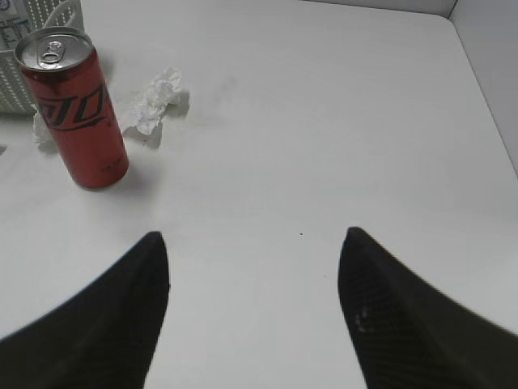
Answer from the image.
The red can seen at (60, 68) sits 27.4 centimeters from the camera.
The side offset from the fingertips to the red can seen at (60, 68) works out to 13.1 centimeters to the left.
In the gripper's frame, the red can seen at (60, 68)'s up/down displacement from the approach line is 2.9 centimeters up.
